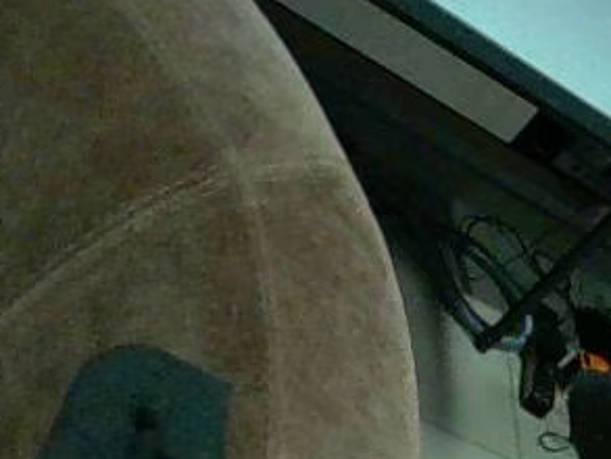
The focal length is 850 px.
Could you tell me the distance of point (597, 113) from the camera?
0.559m

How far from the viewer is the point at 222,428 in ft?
0.295

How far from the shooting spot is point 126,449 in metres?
0.070

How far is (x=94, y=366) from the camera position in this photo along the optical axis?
0.089 m
